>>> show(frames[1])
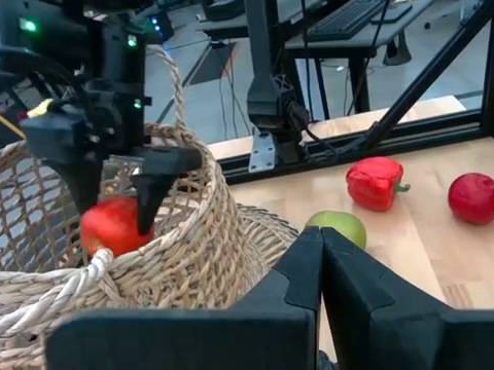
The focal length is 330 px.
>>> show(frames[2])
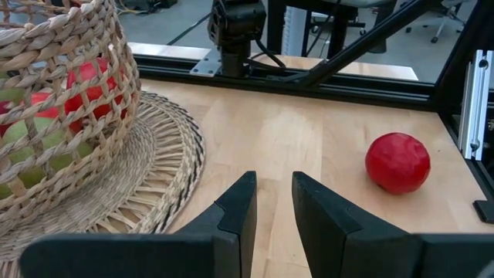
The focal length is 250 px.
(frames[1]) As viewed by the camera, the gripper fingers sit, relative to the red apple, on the left.
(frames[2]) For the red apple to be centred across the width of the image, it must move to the left.
